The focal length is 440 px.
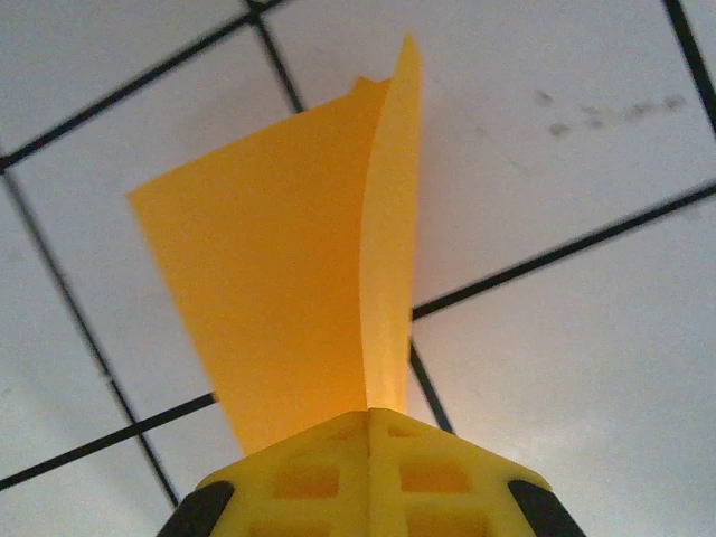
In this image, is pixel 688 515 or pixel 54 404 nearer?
pixel 688 515

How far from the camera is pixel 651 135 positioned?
11.8 cm

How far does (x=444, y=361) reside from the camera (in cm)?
13.5

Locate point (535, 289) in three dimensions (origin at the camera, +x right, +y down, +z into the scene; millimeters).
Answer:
(52, 5, 128)

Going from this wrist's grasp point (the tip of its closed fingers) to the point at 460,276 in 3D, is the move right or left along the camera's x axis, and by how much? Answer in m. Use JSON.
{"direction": "right", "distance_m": 0.028}

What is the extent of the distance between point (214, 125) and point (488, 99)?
8.1cm

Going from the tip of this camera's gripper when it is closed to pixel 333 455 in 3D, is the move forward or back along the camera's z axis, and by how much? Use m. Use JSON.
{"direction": "back", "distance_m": 0.021}

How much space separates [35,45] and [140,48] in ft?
0.12

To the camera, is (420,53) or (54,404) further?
(54,404)

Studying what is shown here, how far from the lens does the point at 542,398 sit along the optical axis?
0.433ft

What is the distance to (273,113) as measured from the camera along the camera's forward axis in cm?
13.1

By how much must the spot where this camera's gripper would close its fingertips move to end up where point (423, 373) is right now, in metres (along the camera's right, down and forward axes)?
(0.018, -0.004, 0.043)

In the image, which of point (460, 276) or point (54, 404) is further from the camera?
point (54, 404)

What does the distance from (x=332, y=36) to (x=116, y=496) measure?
17.3cm

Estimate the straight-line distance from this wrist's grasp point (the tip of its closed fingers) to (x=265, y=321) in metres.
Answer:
0.05

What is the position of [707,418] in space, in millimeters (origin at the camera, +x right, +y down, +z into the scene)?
(101, 42, 126)

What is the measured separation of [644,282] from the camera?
0.12 m

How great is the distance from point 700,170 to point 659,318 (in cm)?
4.1

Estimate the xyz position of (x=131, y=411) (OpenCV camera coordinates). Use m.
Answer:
(-0.079, 0.048, 0.153)

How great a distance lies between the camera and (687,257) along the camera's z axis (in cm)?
12.1

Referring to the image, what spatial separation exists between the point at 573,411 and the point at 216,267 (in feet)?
0.37

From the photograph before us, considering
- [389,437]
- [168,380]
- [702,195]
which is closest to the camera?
[389,437]

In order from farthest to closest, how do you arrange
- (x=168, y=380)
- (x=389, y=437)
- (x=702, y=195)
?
(x=168, y=380), (x=702, y=195), (x=389, y=437)

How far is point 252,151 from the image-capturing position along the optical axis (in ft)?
0.40

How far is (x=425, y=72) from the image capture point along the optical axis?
12.3 cm

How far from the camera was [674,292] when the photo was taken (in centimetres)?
12.2

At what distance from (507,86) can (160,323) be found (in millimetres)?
129
